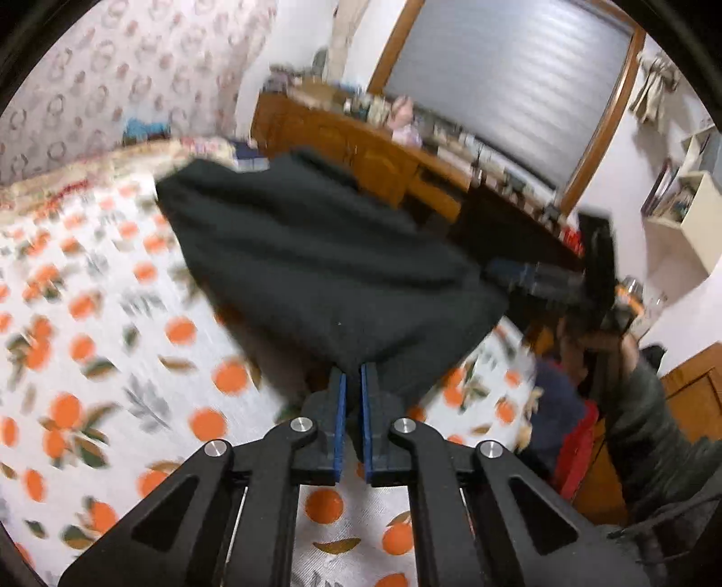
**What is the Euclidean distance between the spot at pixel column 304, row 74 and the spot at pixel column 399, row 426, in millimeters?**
Approximately 2229 millimeters

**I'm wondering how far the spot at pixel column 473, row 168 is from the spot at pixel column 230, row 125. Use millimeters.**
Approximately 1778 millimeters

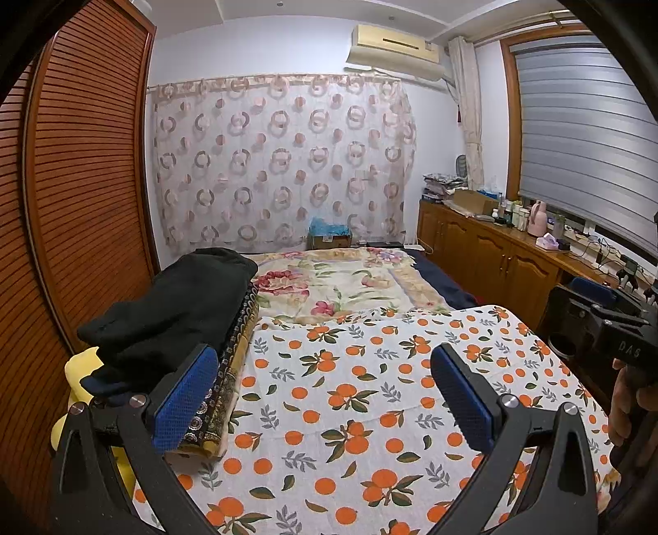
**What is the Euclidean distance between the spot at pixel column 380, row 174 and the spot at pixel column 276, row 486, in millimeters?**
Approximately 2253 millimeters

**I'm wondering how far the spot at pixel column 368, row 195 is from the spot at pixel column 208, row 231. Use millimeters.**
Approximately 1431 millimeters

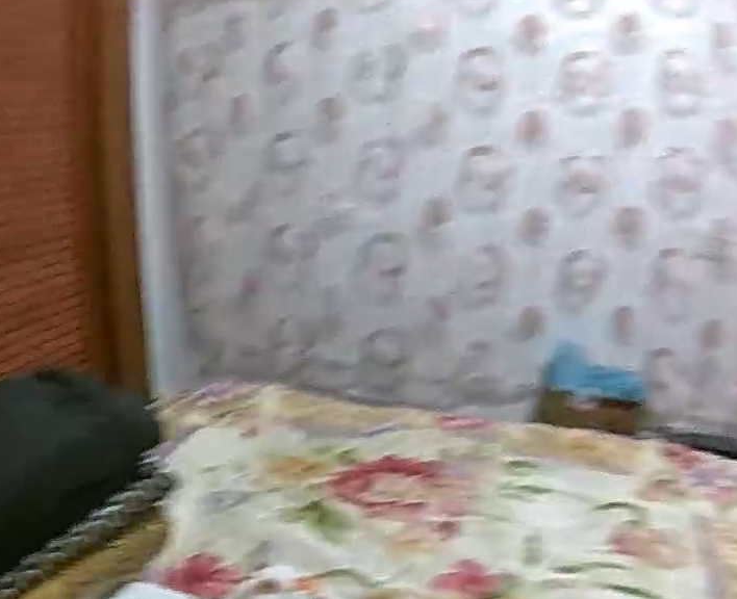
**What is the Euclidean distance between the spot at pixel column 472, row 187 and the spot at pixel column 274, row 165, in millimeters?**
Approximately 658 millimeters

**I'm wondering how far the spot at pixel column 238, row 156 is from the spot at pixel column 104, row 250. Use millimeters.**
Approximately 963 millimeters

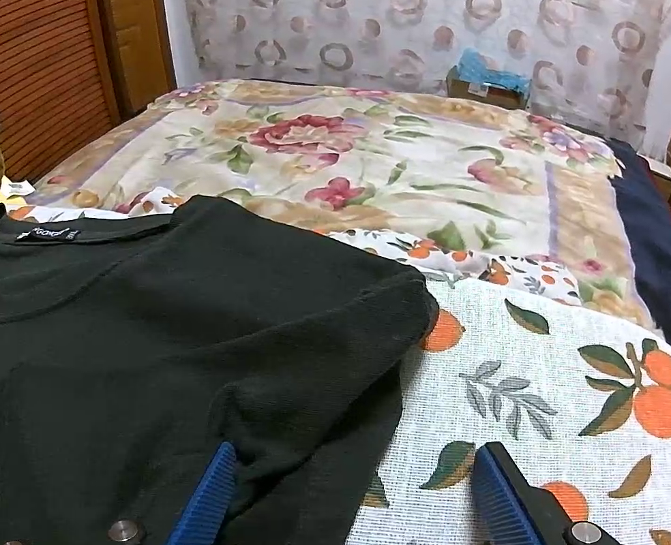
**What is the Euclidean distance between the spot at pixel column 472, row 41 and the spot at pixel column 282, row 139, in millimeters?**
Approximately 1265 millimeters

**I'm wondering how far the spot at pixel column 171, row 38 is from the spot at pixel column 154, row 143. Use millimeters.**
Approximately 1326 millimeters

